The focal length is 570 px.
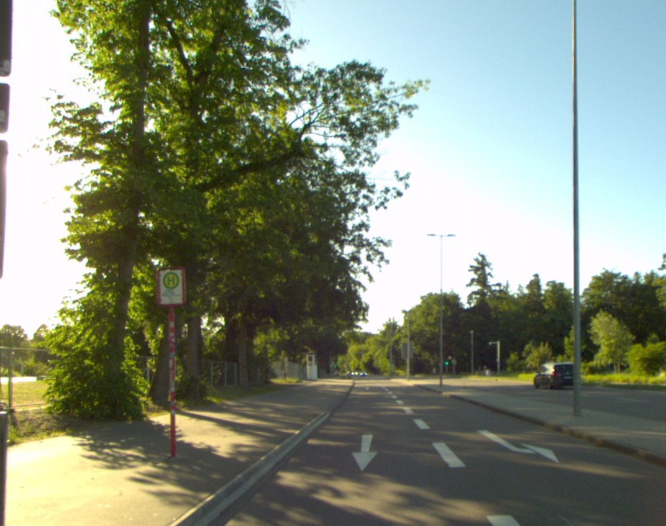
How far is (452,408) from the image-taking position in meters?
21.6

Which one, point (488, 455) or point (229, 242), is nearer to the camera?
point (488, 455)

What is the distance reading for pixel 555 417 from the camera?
1525 centimetres

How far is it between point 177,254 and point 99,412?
742 centimetres

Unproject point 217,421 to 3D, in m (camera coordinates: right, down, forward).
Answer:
(-3.39, 4.72, 16.62)

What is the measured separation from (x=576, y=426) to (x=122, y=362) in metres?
12.4

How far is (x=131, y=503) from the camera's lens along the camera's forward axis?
21.1 ft

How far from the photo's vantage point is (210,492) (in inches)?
274

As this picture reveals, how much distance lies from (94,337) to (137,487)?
31.6ft

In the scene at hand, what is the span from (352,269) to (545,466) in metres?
29.5

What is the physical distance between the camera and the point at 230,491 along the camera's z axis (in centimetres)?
698

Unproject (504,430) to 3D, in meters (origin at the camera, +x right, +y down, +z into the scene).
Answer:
(4.43, 4.26, 13.71)

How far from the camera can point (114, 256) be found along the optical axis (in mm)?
16575

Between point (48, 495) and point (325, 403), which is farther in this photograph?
point (325, 403)

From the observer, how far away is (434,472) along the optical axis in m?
8.59

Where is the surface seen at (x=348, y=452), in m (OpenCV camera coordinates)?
(0.34, 3.84, 11.05)

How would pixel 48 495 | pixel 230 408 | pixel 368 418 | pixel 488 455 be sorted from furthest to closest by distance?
pixel 230 408 → pixel 368 418 → pixel 488 455 → pixel 48 495

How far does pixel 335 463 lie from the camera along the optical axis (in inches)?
382

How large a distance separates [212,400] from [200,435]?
11.0 m

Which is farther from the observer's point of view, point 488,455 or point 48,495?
point 488,455

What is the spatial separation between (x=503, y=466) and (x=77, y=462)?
7.07m

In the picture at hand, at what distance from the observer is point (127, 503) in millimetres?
6422

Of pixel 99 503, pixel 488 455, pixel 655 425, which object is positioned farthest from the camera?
pixel 655 425
